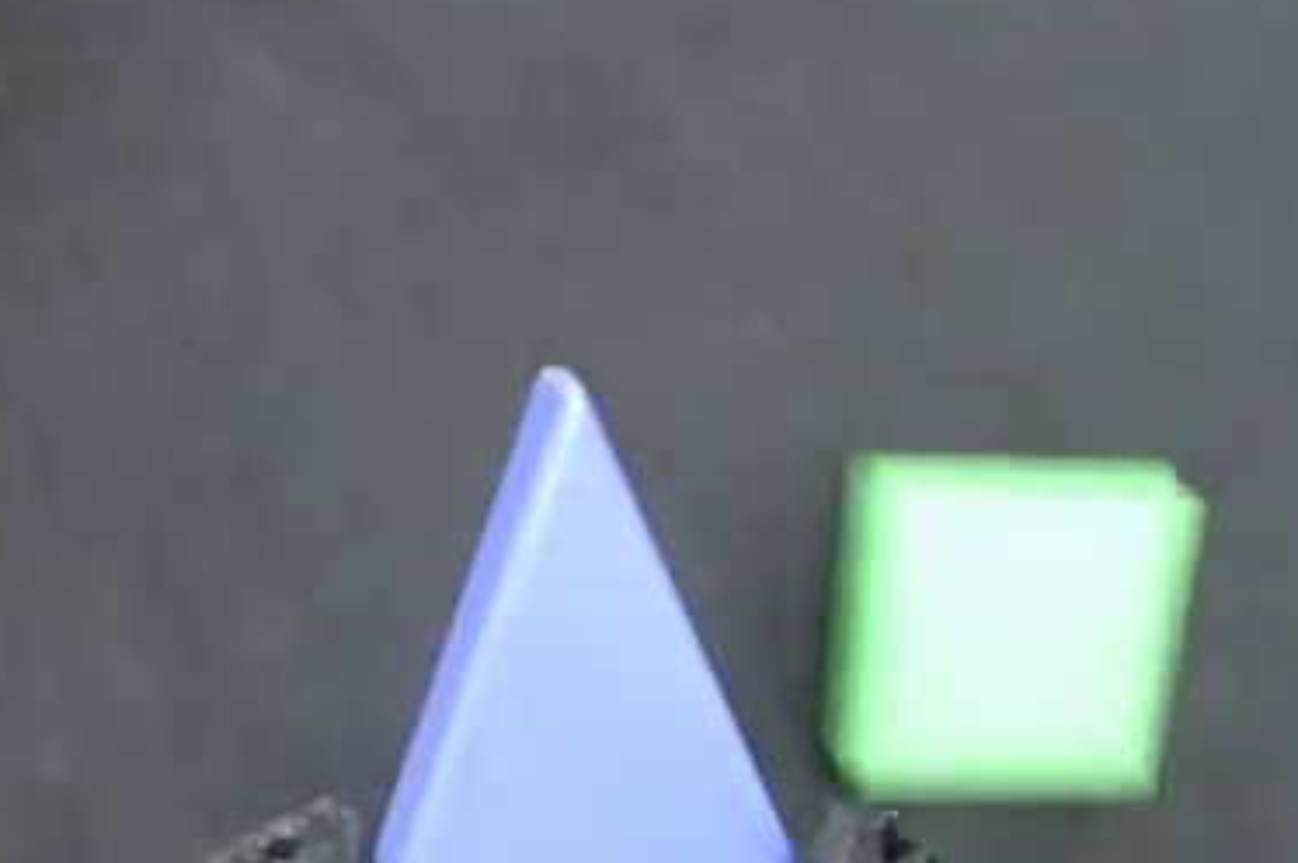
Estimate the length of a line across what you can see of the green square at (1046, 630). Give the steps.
Actual size ≈ 3.9 cm
Opposite edges: (824, 626), (1183, 634)
Size in pixels = √((1183 − 824)² + (634 − 626)²) = 359 px
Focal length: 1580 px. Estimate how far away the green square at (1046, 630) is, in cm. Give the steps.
Distance from the camera = focal length × actual size / size in pixels = 1580 × 3.9 / 359 = 17.2 cm
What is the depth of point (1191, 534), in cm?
18.8
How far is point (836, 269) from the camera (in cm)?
17.4
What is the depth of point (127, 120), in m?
0.16
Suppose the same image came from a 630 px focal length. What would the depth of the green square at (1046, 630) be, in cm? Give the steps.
Distance from the camera = focal length × actual size / size in pixels = 630 × 3.9 / 359 = 6.8 cm
